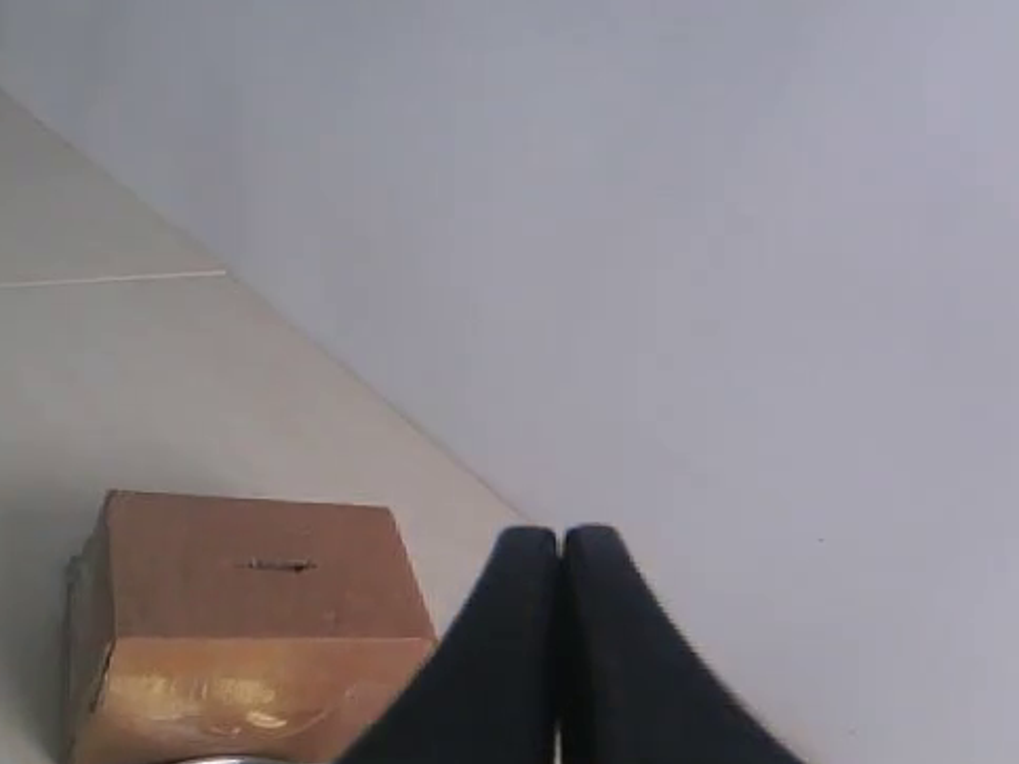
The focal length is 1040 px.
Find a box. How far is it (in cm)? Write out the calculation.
Location: (243, 630)
Edges: (249, 499), (249, 754)
Apparent size = 754 - 499 = 255 px
Physical size ~ 15.8 cm
Depth = focal length * physical size / apparent size = 1040 * 15.8 / 255 = 64.4 cm
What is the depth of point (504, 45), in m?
0.943
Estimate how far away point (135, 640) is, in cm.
56.9
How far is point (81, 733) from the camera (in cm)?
58.6
